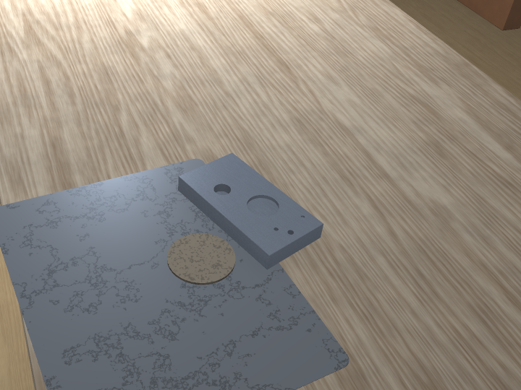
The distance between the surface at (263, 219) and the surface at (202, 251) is 10.4 cm.
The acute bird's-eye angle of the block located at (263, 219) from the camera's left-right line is 48°.
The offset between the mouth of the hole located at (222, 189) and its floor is 1.5 cm.
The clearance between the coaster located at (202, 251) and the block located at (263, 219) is 1.4 cm.
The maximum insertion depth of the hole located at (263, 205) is 0.6 cm.
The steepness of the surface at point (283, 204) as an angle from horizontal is 1°.
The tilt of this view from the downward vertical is 50°.
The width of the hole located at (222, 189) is 2.7 cm.
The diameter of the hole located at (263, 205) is 5.1 cm.
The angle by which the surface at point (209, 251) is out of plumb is 90°.
